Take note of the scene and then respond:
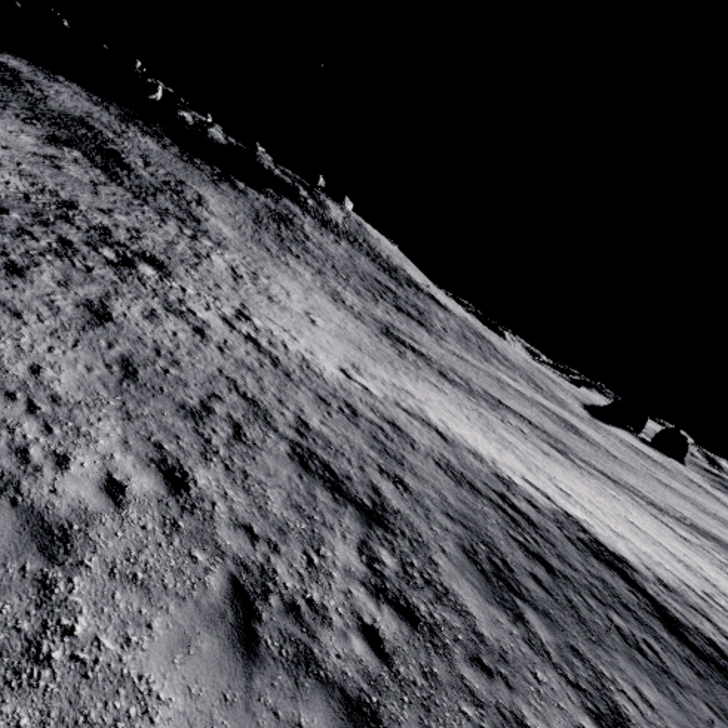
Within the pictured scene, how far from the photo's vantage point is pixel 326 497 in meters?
9.30

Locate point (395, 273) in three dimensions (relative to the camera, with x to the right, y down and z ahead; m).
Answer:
(4.55, -13.68, 71.11)

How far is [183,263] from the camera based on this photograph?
70.1ft

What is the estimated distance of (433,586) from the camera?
28.4 ft

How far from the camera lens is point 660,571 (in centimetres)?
1653

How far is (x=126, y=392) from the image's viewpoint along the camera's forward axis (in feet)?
28.6

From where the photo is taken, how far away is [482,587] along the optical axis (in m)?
9.55

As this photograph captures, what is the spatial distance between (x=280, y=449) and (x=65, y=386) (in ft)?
13.7

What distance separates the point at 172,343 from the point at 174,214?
23.6 m

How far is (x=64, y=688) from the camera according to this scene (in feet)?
13.6

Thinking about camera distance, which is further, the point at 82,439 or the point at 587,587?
the point at 587,587

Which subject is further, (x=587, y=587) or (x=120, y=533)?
(x=587, y=587)

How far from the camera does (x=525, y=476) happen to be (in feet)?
61.8

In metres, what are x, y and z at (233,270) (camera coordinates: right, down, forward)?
(-7.35, -5.26, 26.08)

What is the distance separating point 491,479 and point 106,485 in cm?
1240

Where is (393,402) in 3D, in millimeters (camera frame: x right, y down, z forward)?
(1116, 1470, 18585)

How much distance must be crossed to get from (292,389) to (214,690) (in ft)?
29.9

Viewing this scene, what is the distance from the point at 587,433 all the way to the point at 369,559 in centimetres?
4564

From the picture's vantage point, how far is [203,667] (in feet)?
16.5

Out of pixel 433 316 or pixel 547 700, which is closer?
pixel 547 700

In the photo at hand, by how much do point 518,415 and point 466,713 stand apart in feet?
96.4

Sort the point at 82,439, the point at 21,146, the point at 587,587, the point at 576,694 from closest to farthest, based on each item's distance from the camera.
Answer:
1. the point at 82,439
2. the point at 576,694
3. the point at 587,587
4. the point at 21,146

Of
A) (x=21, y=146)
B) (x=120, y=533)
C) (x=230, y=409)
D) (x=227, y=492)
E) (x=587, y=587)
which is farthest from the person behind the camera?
(x=21, y=146)
